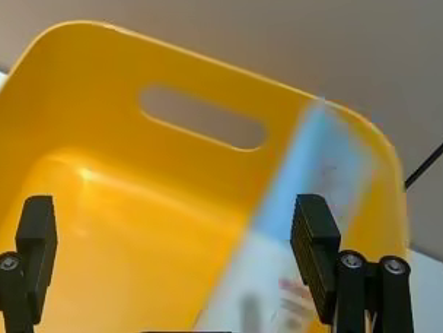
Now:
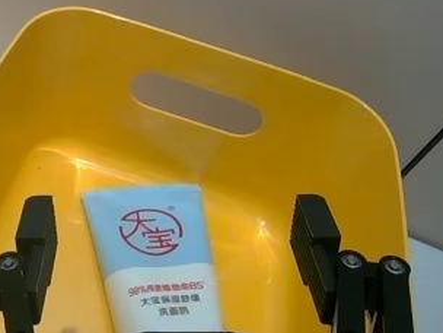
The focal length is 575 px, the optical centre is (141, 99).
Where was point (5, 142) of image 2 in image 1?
[15, 150]
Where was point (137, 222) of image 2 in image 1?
moved
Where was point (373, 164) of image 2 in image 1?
[375, 178]
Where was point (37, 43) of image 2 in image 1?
[48, 54]
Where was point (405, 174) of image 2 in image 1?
[407, 187]
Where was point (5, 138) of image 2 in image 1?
[15, 145]
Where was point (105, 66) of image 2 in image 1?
[114, 77]
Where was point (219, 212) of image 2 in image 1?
[223, 223]
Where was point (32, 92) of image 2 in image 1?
[43, 102]
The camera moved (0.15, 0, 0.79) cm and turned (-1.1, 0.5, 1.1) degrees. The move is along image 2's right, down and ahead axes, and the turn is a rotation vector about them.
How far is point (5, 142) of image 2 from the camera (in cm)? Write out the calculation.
In image 1: (15, 150)
Lens distortion: small
With the camera's turn undone = (15, 150) rotated by (1.1, -0.5, -1.1) degrees = (11, 141)
Disparity in x = 11 - 5 = 6 px, too small to triangulate
Depth by eye ≈ 32.1 cm
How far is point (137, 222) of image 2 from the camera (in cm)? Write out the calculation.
In image 1: it moved, so can't triangulate
Depth by eye ≈ 35.1 cm
